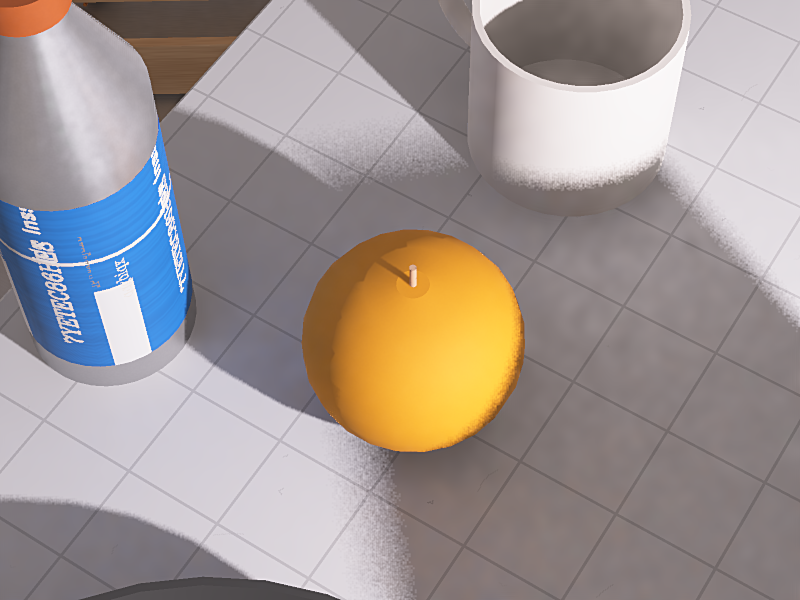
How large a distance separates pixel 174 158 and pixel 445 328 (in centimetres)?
18.4

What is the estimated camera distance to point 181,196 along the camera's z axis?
69.6 cm

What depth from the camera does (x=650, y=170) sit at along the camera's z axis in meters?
0.687

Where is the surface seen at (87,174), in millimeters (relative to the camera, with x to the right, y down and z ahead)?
(-100, -40, 540)

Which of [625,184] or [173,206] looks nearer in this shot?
[173,206]

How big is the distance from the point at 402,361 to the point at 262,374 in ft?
0.305

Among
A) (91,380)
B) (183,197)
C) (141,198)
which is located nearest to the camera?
(141,198)

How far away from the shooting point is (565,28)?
2.334 feet

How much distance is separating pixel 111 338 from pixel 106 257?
0.050 m

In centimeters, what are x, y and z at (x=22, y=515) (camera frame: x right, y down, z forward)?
(-13.8, 7.9, 61.8)

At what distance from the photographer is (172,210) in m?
0.602

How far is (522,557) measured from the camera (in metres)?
0.607

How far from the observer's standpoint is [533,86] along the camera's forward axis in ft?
2.057

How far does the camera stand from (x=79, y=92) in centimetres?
52.6

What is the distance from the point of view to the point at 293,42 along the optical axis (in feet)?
2.429

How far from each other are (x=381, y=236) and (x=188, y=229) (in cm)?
11.3

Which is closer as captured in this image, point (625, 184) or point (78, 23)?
point (78, 23)

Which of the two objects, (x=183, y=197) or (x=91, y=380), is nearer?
(x=91, y=380)

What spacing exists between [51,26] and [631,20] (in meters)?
0.275

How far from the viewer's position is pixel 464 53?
736 millimetres

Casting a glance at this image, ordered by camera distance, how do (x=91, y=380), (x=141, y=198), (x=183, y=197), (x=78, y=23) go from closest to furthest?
(x=78, y=23), (x=141, y=198), (x=91, y=380), (x=183, y=197)

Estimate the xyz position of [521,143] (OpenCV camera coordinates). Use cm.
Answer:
(4.7, -6.1, 65.8)

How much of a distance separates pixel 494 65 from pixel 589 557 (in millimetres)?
186
